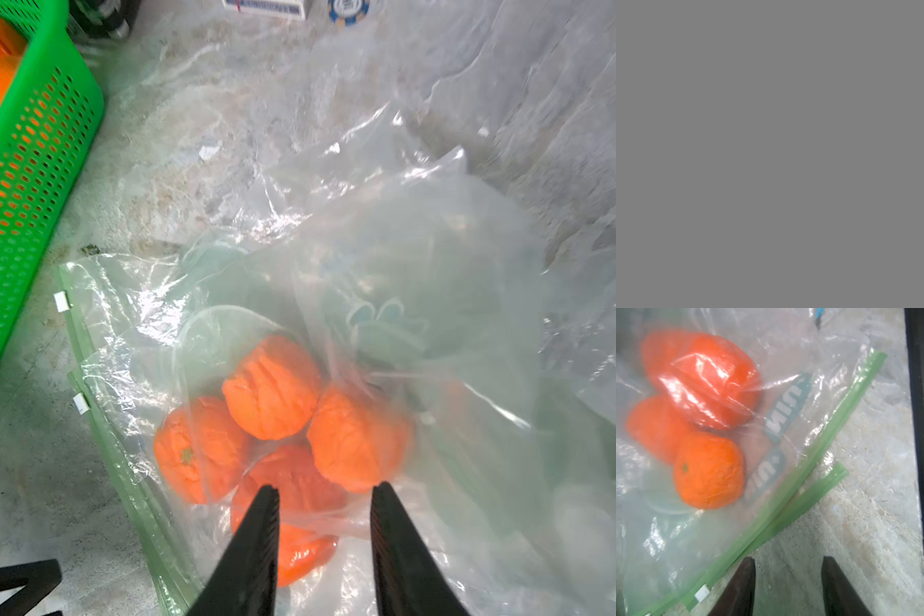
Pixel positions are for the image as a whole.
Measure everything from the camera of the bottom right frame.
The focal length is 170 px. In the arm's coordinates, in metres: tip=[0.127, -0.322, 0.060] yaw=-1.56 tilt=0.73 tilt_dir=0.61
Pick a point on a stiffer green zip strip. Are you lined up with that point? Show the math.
Stiffer green zip strip: pixel (823, 435)
Where the gripper would land, going straight down: (817, 535)
Error right in the picture ≈ 0.008 m
Error up in the picture ≈ 0.078 m
Picture right, in the arm's axes = (cos(yaw), sin(yaw)) = (cos(-1.56), sin(-1.56)) = (0.011, -1.000)
Picture up, in the arm's axes = (-sin(yaw), cos(yaw)) = (1.000, 0.011)
Move = error right × picture right + error up × picture up = 0.008 × (0.011, -1.000) + 0.078 × (1.000, 0.011) = (0.078, -0.007) m
New position = tip + move = (0.127, -0.322) + (0.078, -0.007) = (0.205, -0.329) m
Length of the move = √(0.078² + (-0.007)²) = 0.078 m
Lined up (within 0.02 m)? 0.078 ≥ 0.02, so no
